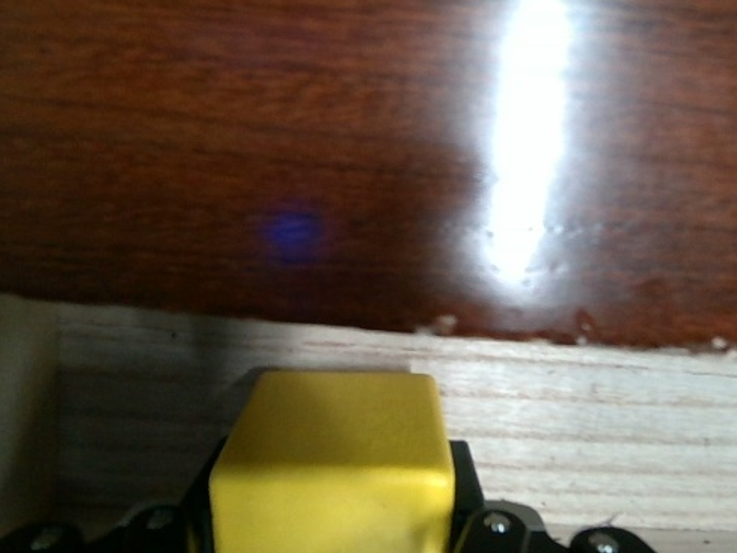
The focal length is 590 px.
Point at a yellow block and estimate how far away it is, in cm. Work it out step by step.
Position in the image: (330, 487)
Edge pixels: (211, 495), (452, 495)
Span in pixels = 452 - 211 = 241 px
Actual span ≈ 4.8 cm
Depth = focal length * actual span / span in pixels = 590 * 4.8 / 241 = 11.8 cm
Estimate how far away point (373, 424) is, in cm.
13.3
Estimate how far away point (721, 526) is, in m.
0.192
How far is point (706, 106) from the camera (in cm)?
8.3
